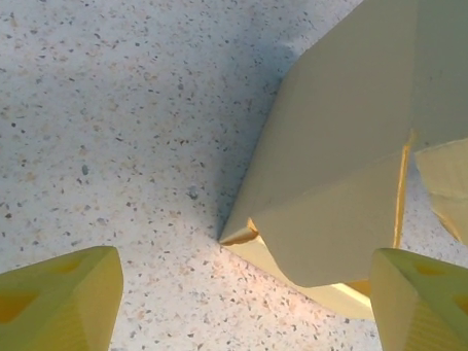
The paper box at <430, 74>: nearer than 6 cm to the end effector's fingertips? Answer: No
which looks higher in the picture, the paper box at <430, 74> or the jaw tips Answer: The paper box at <430, 74>
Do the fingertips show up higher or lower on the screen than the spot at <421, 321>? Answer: Higher
